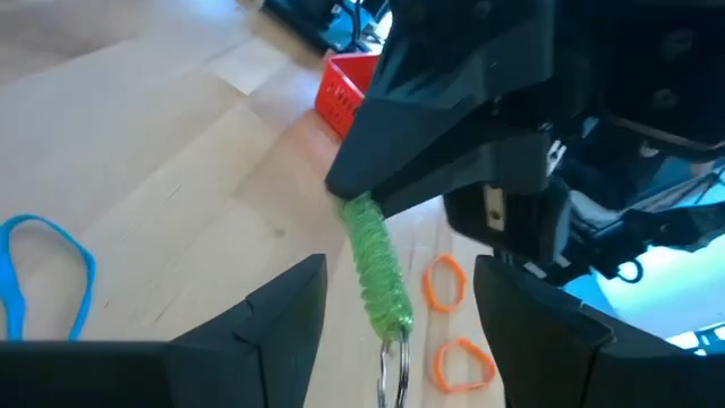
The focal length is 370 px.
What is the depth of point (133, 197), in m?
0.220
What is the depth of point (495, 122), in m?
0.133
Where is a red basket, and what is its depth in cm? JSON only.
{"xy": [338, 113], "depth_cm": 37.9}
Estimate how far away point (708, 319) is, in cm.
239.3
